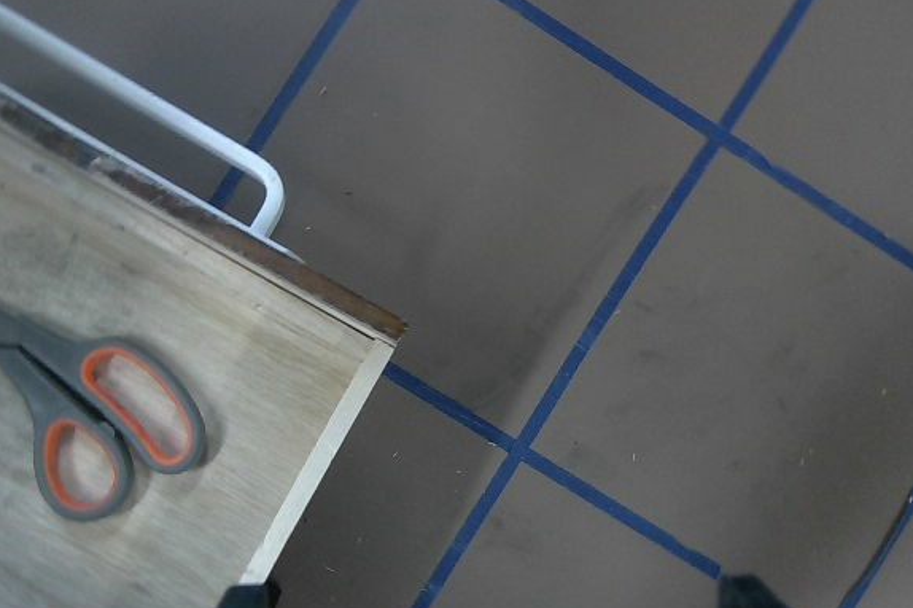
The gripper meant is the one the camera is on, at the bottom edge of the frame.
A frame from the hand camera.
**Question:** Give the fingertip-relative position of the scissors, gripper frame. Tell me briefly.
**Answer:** 6.5 in to the left, 0.3 in up and 6.9 in forward.

